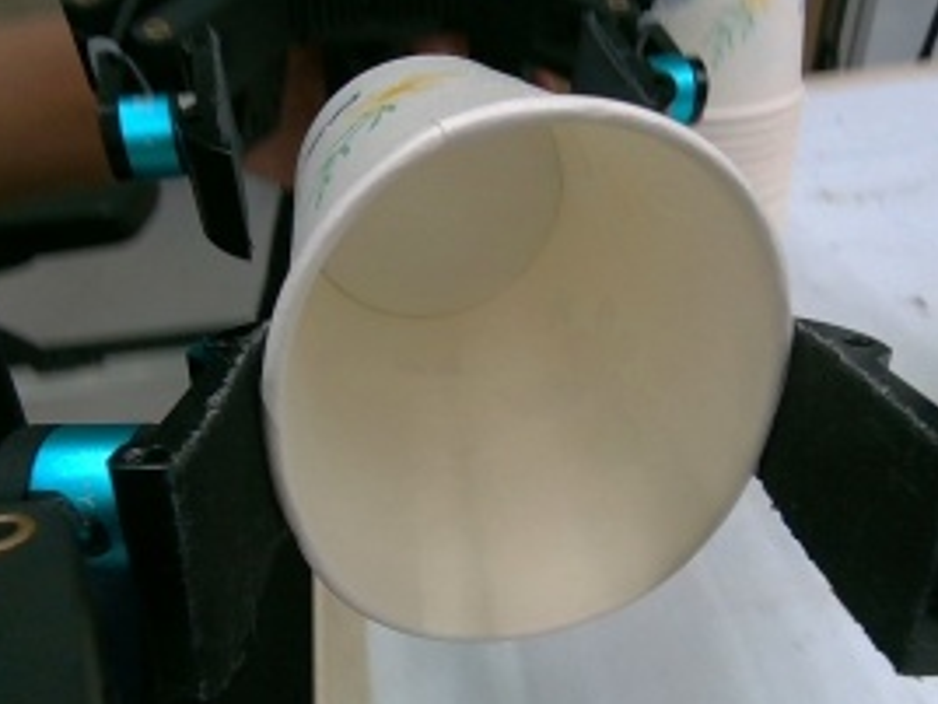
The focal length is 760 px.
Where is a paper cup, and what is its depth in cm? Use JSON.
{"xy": [526, 337], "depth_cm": 14.6}
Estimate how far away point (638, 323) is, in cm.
12.2
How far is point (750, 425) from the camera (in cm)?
10.3
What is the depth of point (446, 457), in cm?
12.6
